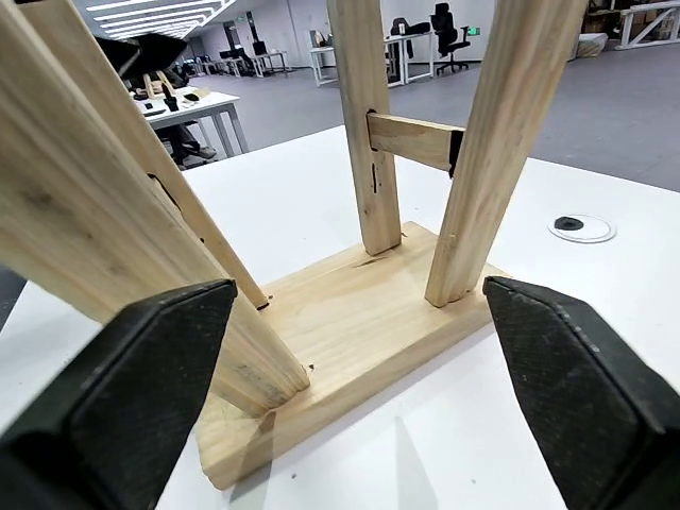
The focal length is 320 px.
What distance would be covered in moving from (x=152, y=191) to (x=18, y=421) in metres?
0.07

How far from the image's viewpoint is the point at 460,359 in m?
0.24

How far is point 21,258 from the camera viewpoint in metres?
0.09

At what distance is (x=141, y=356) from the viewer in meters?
0.06

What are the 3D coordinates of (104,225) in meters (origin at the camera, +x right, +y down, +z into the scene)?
(-0.072, -0.013, 0.094)

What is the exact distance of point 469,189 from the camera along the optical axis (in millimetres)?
172

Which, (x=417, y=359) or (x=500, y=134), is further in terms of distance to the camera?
(x=417, y=359)

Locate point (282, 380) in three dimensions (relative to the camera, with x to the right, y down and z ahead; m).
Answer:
(-0.039, 0.063, 0.184)

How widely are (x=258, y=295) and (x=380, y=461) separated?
0.16 meters

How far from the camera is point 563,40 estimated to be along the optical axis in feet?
0.42

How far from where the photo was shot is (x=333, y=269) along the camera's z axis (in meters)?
0.31

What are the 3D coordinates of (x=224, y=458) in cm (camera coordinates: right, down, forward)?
(-7.0, 10.4, 17.8)

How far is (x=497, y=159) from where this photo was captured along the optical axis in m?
0.16

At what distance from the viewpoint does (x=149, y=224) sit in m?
0.10

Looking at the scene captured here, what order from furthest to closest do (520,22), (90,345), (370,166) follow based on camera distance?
(370,166), (520,22), (90,345)

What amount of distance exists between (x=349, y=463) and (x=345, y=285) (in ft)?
0.45

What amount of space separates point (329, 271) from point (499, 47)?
0.21 meters

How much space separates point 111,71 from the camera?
0.18 m

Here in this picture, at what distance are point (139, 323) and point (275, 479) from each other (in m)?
0.17

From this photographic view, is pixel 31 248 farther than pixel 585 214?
No

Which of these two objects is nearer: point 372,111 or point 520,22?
point 520,22

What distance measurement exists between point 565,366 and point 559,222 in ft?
1.18

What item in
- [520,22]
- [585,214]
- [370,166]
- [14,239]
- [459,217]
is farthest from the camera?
[585,214]
